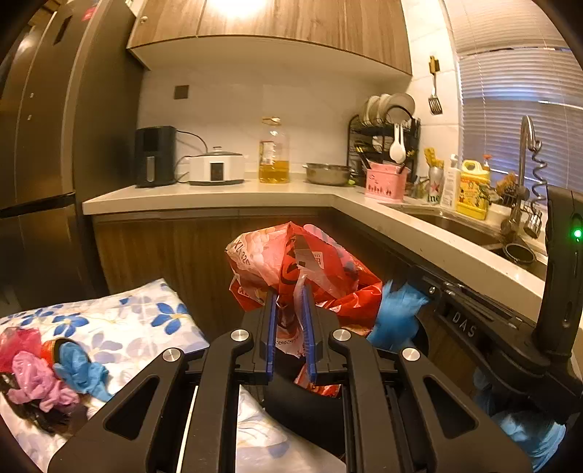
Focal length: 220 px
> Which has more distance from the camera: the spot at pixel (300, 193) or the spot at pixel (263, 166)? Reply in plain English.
Looks like the spot at pixel (263, 166).
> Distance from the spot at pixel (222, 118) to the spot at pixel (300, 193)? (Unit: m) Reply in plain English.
Estimated: 0.755 meters.
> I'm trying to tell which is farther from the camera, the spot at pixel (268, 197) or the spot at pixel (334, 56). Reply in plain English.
The spot at pixel (334, 56) lies farther out.
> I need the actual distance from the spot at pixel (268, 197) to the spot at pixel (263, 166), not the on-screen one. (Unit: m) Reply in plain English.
Estimated: 0.376 meters.
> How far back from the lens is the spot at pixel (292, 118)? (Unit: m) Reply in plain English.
Its depth is about 1.218 meters.
